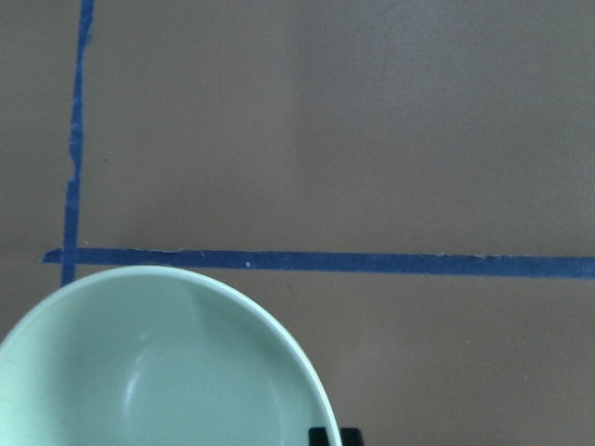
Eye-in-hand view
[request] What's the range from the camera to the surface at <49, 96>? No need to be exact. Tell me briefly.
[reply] 11 inches, roughly.
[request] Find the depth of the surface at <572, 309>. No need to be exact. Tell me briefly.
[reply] It's roughly 8 inches from the lens.
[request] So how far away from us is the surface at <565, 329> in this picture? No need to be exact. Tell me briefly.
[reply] Maybe 8 inches.
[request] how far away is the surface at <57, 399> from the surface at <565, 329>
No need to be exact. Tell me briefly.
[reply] approx 9 inches
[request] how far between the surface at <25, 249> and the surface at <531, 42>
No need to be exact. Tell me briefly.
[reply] ~12 inches
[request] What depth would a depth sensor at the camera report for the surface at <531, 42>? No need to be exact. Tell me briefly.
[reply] 8 inches.
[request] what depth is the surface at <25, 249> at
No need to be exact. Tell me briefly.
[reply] Maybe 10 inches.
